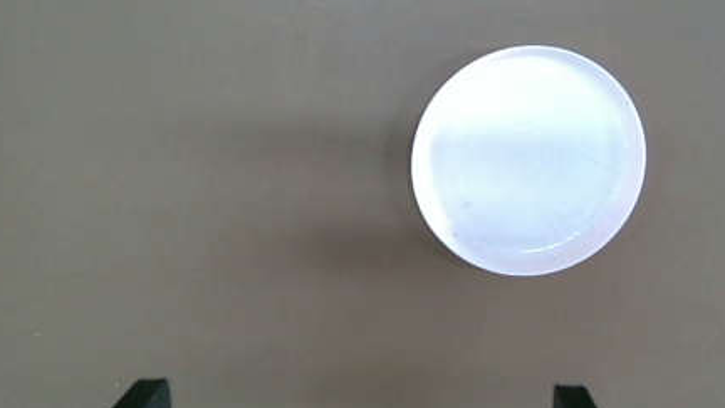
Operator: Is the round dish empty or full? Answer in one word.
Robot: Empty
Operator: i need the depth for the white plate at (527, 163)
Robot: around 52.1 cm
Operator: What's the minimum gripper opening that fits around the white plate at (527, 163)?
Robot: around 18.5 cm
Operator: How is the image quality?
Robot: Slightly soft and grainy, with an overexposed bright patch
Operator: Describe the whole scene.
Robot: A round white plate or shallow dish sits on a plain brownish-grey surface, toward the upper right. Soft shadows stretch to its left, and two dark gripper tips poke in at the bottom edge.
